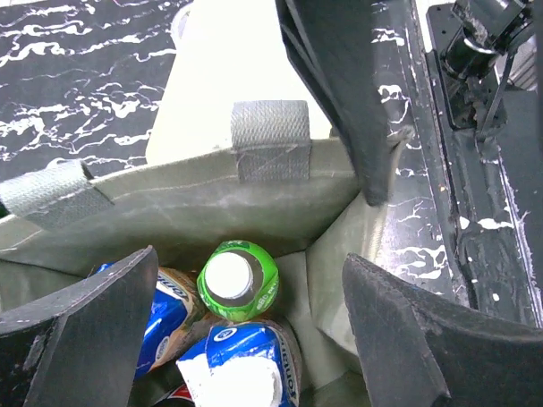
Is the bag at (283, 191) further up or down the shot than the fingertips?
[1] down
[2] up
2
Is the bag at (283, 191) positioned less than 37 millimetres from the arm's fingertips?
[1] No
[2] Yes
1
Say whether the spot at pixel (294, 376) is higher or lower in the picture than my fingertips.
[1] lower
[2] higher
1
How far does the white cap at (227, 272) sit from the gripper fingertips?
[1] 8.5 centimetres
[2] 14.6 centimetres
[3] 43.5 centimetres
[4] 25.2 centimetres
1
